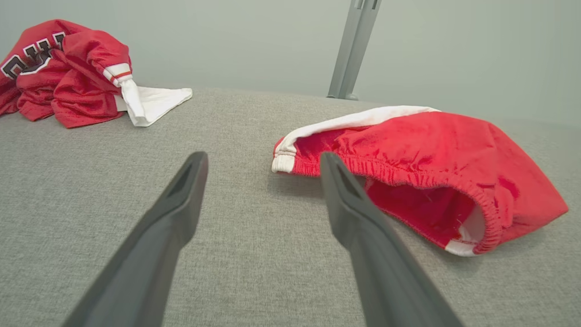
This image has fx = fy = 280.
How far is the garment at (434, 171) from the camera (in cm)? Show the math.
True span: about 18.3 cm
Edges: (325, 121), (547, 223)
Apparent span = sqrt((547 - 325)^2 + (223 - 121)^2) = 244 px
Distance = focal length * true span / apparent span = 280 * 18.3 / 244 = 21.0 cm
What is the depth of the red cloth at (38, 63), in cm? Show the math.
True span: about 10.8 cm
Edges: (36, 119), (41, 24)
Apparent span = sqrt((41 - 36)^2 + (119 - 24)^2) = 95 px
Distance = focal length * true span / apparent span = 280 * 10.8 / 95 = 31.8 cm
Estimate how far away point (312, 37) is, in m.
0.700
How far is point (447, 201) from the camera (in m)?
0.223
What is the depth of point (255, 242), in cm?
20.6
